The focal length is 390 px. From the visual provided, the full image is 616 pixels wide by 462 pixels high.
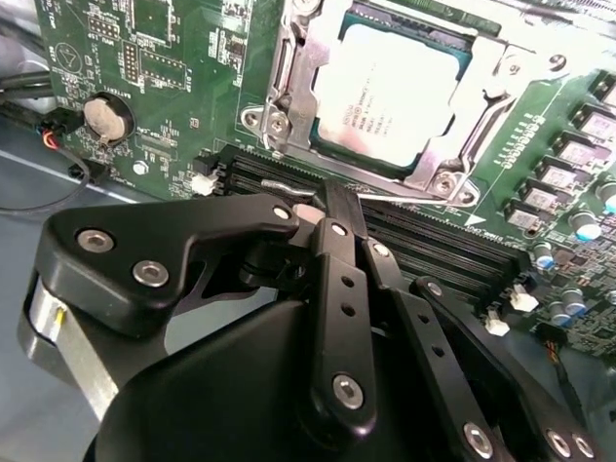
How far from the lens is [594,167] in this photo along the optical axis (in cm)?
14.0

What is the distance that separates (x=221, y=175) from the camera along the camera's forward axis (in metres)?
0.169

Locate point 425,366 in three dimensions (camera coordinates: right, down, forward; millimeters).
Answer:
(24, 28, 80)

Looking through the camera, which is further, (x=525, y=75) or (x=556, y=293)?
(x=556, y=293)

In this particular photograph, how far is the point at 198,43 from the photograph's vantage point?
14.7 cm

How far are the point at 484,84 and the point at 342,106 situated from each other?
0.157 feet

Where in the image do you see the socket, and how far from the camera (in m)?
(288, 95), 0.145 m

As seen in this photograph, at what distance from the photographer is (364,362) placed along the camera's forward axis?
0.238 feet

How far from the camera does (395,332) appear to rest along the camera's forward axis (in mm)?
95

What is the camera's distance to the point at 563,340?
0.193m

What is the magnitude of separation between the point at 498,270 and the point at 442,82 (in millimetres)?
91

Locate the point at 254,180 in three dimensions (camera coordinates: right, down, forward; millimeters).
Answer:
(-24, -23, 176)

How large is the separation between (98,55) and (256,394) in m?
0.161

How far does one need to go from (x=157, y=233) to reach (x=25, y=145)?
18.2 centimetres

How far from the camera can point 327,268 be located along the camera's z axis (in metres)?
0.096

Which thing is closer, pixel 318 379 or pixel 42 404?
pixel 318 379

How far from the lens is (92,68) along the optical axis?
0.543 ft

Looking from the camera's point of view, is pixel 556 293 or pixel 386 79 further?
pixel 556 293
